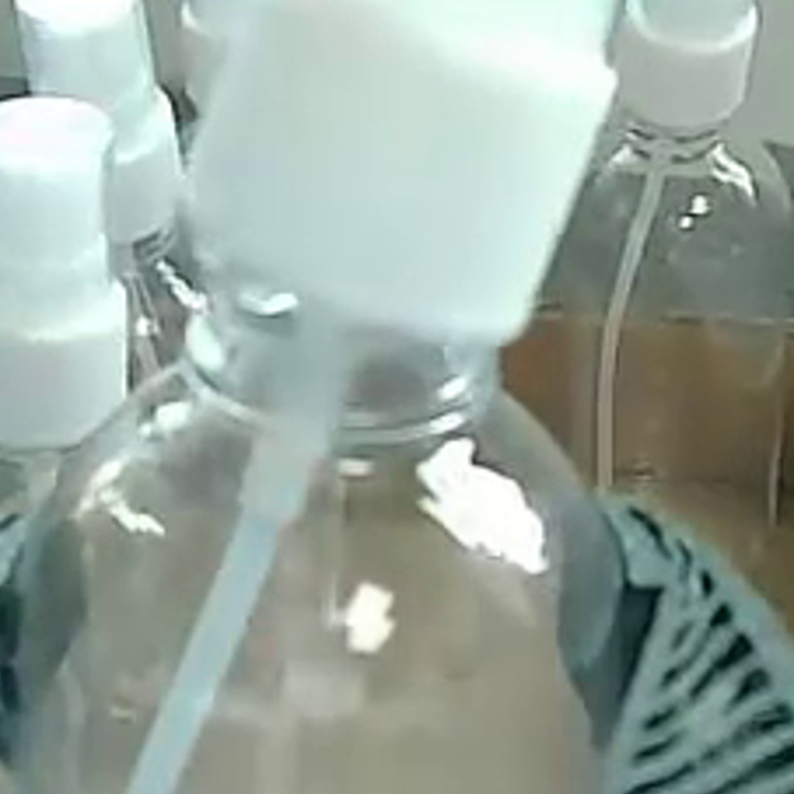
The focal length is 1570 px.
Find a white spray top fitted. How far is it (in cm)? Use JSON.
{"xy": [40, 320], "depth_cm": 19.6}
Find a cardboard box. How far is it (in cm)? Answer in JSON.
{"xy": [687, 390], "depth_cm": 31.7}
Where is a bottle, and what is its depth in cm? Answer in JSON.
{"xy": [320, 582], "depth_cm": 10.3}
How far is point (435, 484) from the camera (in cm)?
10.5
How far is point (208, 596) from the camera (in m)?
0.10
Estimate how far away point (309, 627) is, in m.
0.10
